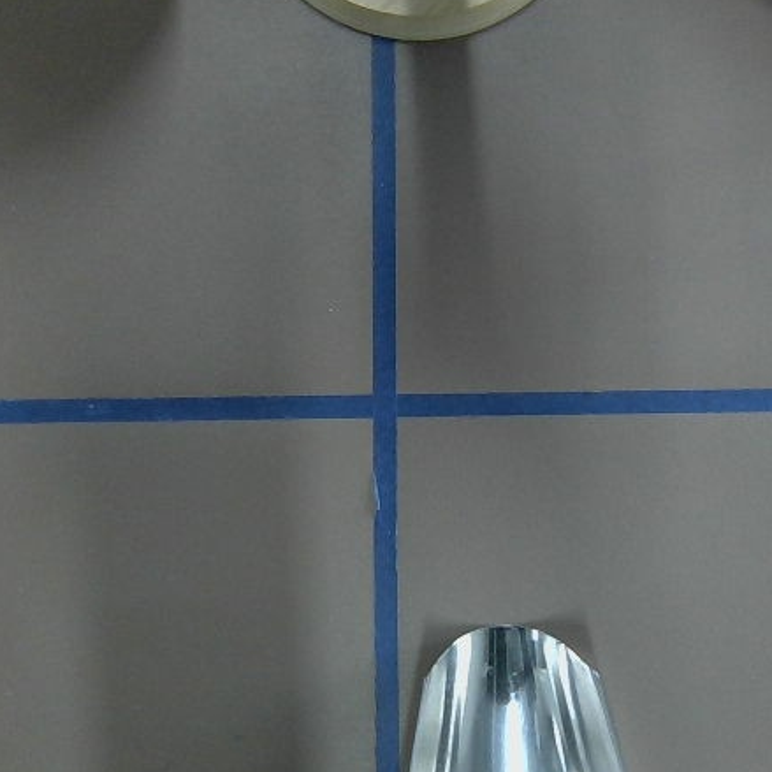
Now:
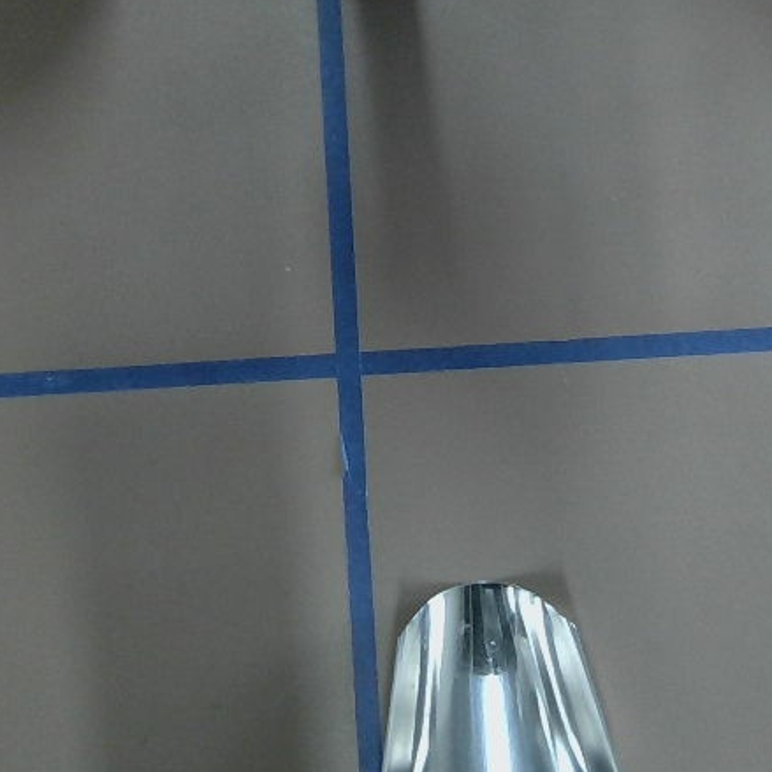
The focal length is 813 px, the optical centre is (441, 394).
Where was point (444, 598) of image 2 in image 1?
[469, 639]
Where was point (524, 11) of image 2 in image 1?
[572, 71]
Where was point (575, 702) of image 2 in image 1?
[594, 747]
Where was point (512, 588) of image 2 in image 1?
[536, 632]
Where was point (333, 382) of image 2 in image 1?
[369, 422]
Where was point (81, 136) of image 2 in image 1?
[135, 170]
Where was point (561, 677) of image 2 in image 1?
[582, 722]
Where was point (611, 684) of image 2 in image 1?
[627, 732]
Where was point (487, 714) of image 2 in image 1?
[508, 756]
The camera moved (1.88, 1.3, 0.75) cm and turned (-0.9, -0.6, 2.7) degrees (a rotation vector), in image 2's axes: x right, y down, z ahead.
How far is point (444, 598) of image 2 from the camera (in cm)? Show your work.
In image 1: (469, 639)
Lens distortion: small
Corrected for the turn = (469, 639) rotated by (0.9, 0.6, -2.7) degrees = (489, 623)
Shift in x = 489 - 444 = 45 px
Pixels from centre = 489 - 441 = 48 px
Depth = (focal length * move right - pixels from centre * move ahead) / shift = (813 * 1.88 - 48 * 0.75) / 45 = (1528.44 - 36) / 45 = 1492.44 / 45 = 33.2 cm
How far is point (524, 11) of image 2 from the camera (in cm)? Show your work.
In image 1: (572, 71)
Lens distortion: small
Corrected for the turn = (572, 71) rotated by (0.9, 0.6, -2.7) degrees = (566, 49)
Shift in x = 566 - 524 = 42 px
Pixels from centre = 566 - 441 = 125 px
Depth = (focal length * move right - pixels from centre * move ahead) / shift = (813 * 1.88 - 125 * 0.75) / 42 = (1528.44 - 93.75) / 42 = 1434.69 / 42 = 34.2 cm
